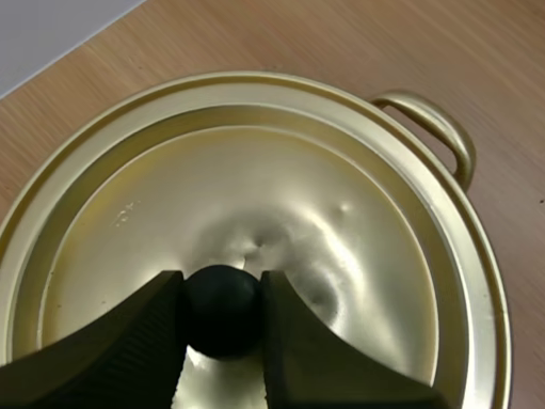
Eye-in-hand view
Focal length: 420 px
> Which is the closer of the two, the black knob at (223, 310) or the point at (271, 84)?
the black knob at (223, 310)
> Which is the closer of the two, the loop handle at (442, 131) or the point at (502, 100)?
the loop handle at (442, 131)
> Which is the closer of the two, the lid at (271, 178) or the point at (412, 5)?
the lid at (271, 178)
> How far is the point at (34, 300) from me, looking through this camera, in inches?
~5.5 in
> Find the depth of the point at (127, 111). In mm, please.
~145 mm
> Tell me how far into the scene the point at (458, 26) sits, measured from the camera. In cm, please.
~26.3 cm
